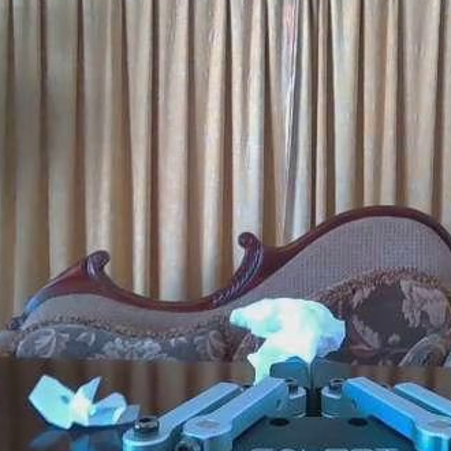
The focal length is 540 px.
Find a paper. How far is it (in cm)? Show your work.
Position in the image: (64, 407)
Endpoints: (83, 425), (85, 384)
Apparent size = sqrt((85 - 83)**2 + (425 - 384)**2) = 41 px
Physical size ~ 4.5 cm
Distance from the camera = focal length * physical size / apparent size = 540 * 4.5 / 41 = 59.3 cm
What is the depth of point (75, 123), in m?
2.535
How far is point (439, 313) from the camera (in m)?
1.716
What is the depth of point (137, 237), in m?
2.548
